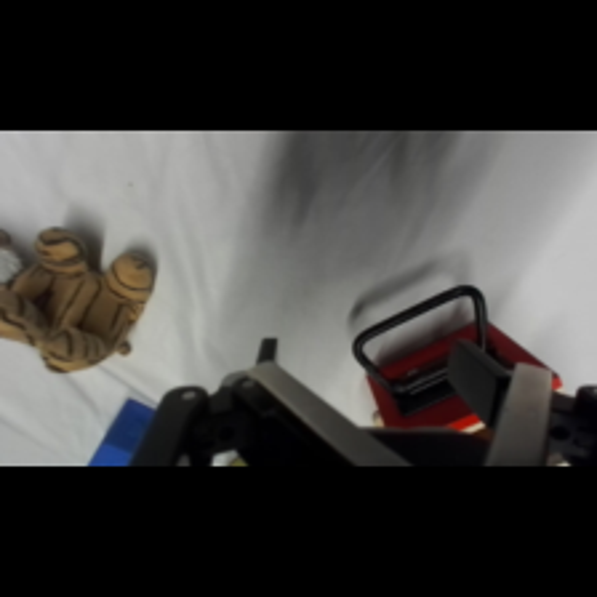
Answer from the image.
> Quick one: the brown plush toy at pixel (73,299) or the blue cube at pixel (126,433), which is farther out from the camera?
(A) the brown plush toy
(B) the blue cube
(B)
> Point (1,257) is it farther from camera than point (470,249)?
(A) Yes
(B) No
(B)
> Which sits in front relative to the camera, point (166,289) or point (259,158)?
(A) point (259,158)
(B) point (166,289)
(A)
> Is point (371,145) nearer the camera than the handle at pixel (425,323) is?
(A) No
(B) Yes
(B)
